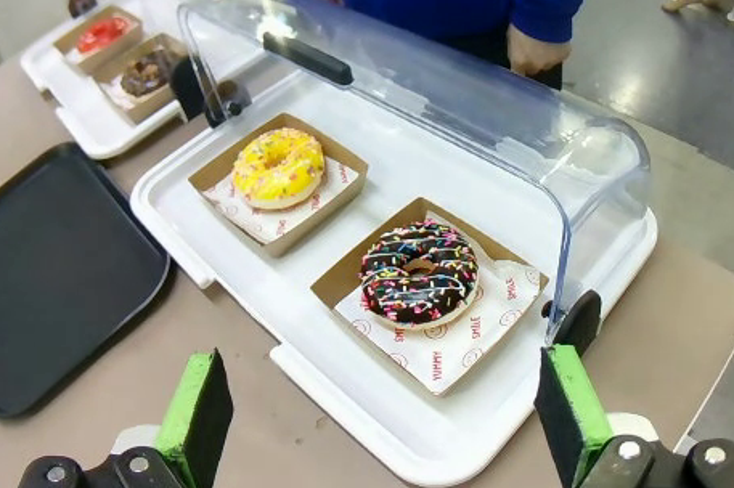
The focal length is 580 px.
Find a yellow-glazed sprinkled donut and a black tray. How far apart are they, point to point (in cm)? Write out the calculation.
Yellow-glazed sprinkled donut: at (278, 170), depth ≈ 54.5 cm
Black tray: at (50, 267), depth ≈ 53.6 cm
Gap across the image ≈ 28.4 cm
Depth gap = 54.5 - 53.6 = 0.9 cm
Distance = √(gap across the image² + depth gap²) = √(28.4² + 0.9²) = 28.4 cm
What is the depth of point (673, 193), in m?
1.562
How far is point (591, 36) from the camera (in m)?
2.366
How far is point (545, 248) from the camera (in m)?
0.493
